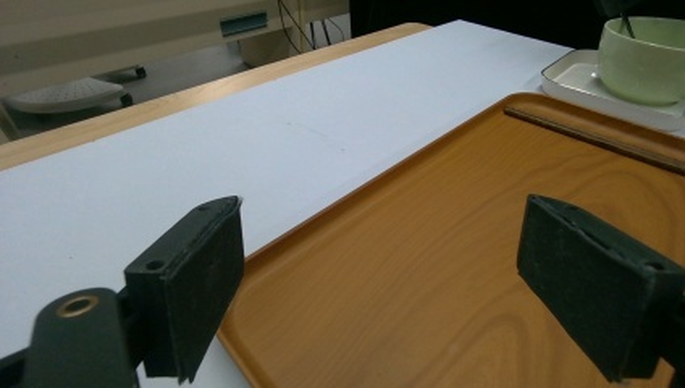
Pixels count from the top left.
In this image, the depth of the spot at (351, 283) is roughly 202 mm.
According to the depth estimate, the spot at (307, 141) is 321 mm from the camera.
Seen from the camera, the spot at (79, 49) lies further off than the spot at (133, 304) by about 1026 mm.
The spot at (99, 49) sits 1122 mm from the camera.
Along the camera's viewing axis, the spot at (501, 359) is 169 mm out.
